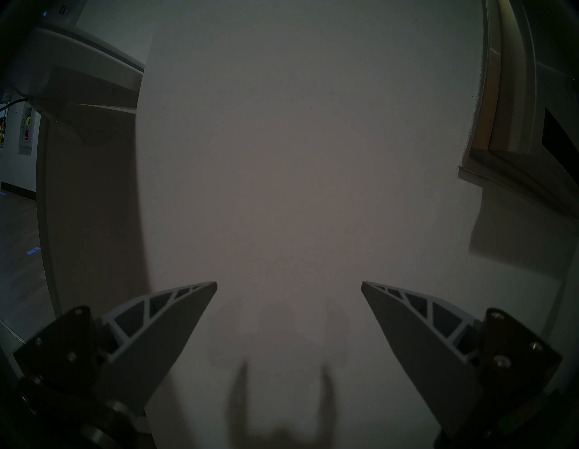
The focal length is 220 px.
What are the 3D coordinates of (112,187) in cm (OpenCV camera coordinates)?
(-17.9, -3.9, 20.0)

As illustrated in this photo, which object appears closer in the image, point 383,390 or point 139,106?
point 139,106

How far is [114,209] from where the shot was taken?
0.680 feet

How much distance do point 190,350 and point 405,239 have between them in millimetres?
253

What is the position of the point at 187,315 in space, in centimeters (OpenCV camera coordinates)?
(-4.1, 3.7, 8.6)

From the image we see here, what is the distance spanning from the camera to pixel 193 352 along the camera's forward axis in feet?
0.75

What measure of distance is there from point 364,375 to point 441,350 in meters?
0.25

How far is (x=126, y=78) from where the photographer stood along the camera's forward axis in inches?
5.30

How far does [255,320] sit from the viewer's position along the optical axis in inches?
8.59

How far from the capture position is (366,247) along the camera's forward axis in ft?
0.66

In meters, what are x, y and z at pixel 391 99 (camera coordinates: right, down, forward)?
(0.083, -0.102, 0.165)

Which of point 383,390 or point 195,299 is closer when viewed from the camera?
point 195,299

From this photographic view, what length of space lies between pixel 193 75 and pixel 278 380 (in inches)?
12.65

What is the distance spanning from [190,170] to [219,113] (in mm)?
51

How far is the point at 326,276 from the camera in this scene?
0.682 ft

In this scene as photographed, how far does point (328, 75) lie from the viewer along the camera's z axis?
0.517ft

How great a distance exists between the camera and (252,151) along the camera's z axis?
6.75 inches

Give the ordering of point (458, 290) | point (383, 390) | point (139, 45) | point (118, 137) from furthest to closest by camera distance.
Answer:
point (383, 390) → point (458, 290) → point (118, 137) → point (139, 45)

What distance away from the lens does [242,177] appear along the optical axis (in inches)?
6.96

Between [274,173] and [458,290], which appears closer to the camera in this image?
[274,173]

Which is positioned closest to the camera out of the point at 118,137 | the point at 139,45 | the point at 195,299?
the point at 195,299

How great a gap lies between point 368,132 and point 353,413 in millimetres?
362

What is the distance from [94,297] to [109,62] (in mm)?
264
